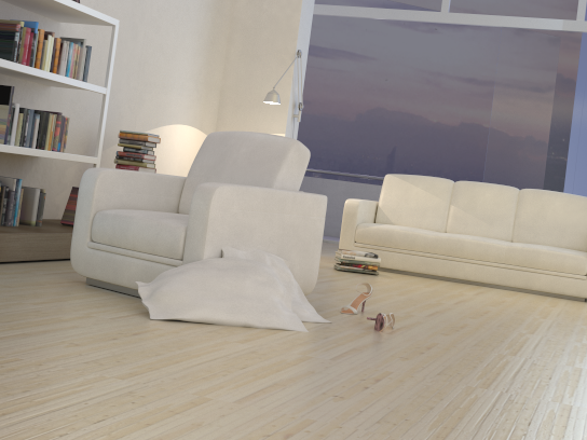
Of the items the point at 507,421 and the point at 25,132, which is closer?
the point at 507,421

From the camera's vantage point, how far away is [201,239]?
13.8ft

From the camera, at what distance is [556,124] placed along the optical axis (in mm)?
10650

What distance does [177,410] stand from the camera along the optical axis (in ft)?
8.06

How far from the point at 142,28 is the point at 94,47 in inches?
28.6

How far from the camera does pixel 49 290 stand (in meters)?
4.33

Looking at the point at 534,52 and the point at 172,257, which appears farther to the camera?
the point at 534,52

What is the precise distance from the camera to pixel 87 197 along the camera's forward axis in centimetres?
470

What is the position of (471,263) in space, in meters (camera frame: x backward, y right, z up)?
(-7.80, 1.44, -0.35)

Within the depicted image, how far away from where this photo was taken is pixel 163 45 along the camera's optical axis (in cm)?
793

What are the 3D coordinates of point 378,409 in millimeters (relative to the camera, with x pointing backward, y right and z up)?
(-2762, 241, -536)

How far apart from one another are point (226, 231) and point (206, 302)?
43 cm

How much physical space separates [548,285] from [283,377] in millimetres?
4998

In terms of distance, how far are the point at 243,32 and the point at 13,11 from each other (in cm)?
338

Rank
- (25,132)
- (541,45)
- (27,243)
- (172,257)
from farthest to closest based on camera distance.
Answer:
(541,45), (25,132), (27,243), (172,257)

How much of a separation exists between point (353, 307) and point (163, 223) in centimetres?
112

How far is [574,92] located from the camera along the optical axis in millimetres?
10584

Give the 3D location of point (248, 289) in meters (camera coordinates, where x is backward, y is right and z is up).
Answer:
(-4.08, -0.19, -0.29)

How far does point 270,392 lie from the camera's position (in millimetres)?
2810

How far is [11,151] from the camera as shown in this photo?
544 centimetres

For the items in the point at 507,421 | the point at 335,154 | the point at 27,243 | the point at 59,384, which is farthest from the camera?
the point at 335,154

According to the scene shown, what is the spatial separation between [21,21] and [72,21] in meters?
0.88

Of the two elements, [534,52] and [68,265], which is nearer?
[68,265]
